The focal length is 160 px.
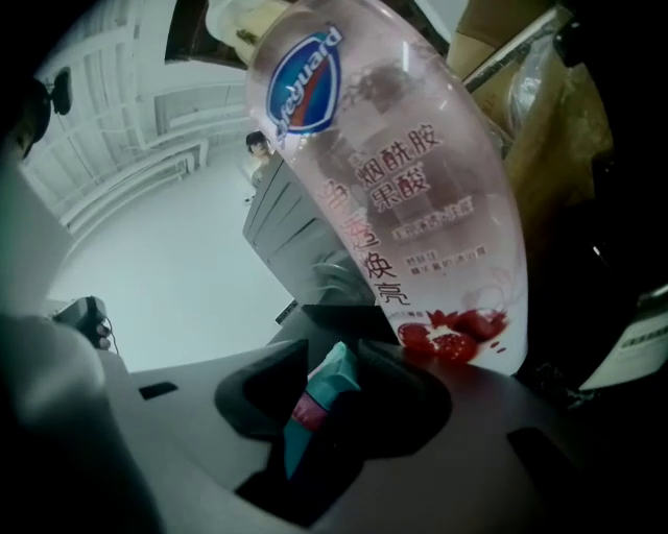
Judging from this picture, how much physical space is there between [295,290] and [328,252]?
1.103ft

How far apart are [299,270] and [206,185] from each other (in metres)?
2.02

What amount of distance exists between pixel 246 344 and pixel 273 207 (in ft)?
5.89

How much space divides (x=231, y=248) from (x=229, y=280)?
0.36 m

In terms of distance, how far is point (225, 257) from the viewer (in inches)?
62.96

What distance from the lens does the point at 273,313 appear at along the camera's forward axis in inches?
70.90

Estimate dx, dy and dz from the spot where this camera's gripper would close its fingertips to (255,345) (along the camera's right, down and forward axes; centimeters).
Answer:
(-89.1, 90.1, 149.1)

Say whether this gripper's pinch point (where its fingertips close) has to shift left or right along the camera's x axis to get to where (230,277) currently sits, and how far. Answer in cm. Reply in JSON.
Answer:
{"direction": "left", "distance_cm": 115.1}

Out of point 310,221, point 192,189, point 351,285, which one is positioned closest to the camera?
point 310,221

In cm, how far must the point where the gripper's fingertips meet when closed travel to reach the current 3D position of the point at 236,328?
190.2

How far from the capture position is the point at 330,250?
1.148ft

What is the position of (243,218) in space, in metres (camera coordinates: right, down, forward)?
(-1.106, -0.560, 1.769)

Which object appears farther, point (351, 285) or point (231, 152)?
point (231, 152)

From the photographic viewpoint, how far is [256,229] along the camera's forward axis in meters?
0.51

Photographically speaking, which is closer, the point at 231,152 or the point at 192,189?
the point at 192,189

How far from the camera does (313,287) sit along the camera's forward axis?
511mm

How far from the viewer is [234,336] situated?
149.9 centimetres

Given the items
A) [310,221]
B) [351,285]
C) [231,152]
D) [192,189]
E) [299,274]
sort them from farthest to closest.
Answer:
1. [231,152]
2. [192,189]
3. [299,274]
4. [351,285]
5. [310,221]

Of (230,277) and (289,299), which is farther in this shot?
(289,299)

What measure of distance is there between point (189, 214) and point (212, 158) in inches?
33.78

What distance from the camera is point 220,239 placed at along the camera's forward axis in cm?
158.5

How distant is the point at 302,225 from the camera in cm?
35.3

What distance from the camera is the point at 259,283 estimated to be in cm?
177.6

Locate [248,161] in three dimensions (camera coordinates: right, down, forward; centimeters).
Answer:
(-118.9, -145.6, 185.1)

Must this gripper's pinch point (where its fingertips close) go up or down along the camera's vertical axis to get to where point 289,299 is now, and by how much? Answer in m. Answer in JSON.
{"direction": "down", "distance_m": 0.411}

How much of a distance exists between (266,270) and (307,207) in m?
1.73

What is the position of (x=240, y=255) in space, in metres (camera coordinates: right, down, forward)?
(-1.083, -0.100, 1.699)
